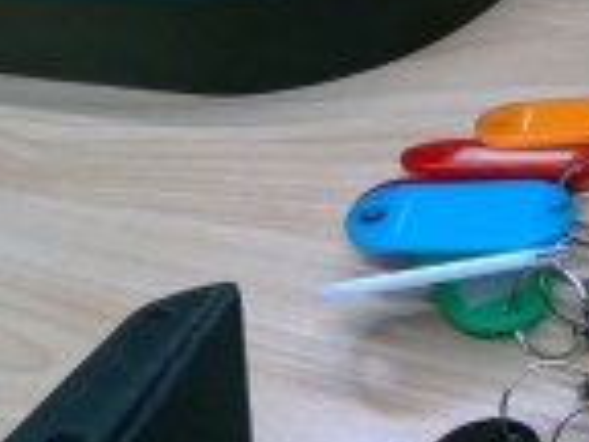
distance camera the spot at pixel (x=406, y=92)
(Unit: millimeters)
235 millimeters
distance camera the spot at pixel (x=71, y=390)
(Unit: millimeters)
83 millimeters
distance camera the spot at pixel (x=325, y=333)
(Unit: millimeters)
178 millimeters
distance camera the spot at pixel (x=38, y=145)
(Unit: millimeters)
268 millimeters
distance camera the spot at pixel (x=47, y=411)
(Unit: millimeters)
79 millimeters
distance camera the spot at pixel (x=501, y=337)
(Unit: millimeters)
163 millimeters
